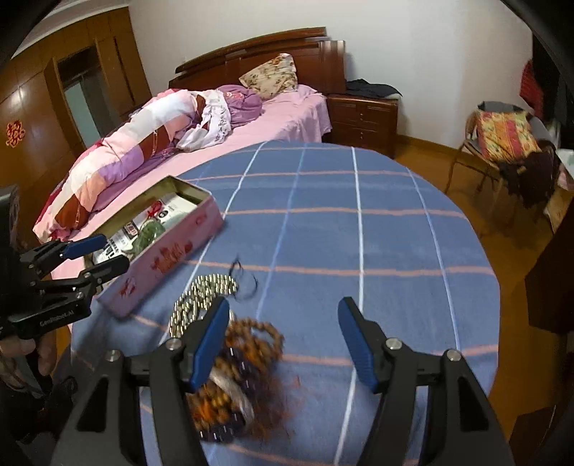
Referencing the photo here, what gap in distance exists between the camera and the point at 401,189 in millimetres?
269

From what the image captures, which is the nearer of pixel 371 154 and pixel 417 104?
pixel 371 154

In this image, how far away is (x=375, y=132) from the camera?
1355 mm

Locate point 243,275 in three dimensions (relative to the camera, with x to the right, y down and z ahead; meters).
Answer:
(-0.038, 0.032, 0.230)

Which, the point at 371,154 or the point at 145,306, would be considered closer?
the point at 145,306

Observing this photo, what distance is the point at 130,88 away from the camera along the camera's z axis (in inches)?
74.12

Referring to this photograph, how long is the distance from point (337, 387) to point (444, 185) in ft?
5.24

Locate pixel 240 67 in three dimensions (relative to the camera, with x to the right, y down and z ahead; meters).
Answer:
(-0.353, -1.607, 1.484)

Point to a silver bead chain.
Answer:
[201, 298]

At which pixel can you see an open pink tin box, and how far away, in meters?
(172, 251), 0.241 meters

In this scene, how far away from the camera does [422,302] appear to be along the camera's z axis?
167 mm

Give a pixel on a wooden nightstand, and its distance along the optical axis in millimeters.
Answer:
(362,118), 1322 millimeters

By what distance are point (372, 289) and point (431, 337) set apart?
2.92 inches

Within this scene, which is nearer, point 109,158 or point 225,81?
point 109,158

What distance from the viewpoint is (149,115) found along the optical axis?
2.476ft

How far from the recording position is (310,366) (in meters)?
0.16

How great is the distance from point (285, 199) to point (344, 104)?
4.798 feet

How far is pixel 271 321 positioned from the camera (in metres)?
0.19

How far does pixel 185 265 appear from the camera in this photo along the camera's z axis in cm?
25.4

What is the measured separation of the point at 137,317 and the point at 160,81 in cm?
330.0
